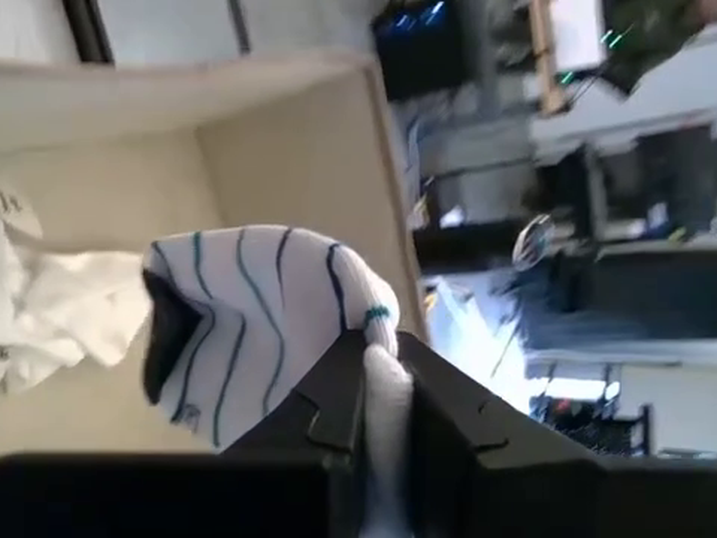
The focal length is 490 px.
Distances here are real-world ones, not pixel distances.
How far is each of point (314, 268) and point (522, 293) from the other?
4.44m

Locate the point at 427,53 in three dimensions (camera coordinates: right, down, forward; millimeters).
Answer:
(386, -1211, 2719)

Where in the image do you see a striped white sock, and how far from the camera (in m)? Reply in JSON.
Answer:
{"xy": [248, 332], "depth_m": 0.142}

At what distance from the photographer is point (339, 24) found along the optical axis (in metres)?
2.46

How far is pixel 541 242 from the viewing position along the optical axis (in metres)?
1.22

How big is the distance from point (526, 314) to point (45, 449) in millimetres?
4370

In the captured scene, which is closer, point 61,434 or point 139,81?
point 139,81

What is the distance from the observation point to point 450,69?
2714 millimetres

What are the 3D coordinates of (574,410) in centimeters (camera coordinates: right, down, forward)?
(102.9, 67.6, 235.6)

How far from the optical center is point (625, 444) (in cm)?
206.1

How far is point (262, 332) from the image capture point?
0.14 metres

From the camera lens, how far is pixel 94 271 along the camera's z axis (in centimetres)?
34.2

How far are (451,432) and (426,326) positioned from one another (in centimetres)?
30.7

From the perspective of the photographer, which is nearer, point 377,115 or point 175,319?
point 175,319

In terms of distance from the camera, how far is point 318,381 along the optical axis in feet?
0.24

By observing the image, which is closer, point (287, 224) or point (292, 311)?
point (292, 311)

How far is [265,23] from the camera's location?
1.96 metres

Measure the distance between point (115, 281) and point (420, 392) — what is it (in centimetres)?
33.6
